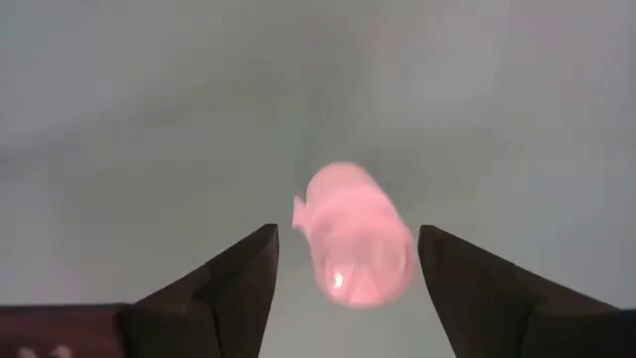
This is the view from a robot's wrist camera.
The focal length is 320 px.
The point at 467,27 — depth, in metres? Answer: Approximately 0.141 metres
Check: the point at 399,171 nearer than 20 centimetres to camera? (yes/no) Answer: Yes
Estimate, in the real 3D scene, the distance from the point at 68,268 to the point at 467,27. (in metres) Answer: Approximately 0.219 metres
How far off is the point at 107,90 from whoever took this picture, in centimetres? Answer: Approximately 13.5 centimetres
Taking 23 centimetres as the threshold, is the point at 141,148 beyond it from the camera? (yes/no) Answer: No
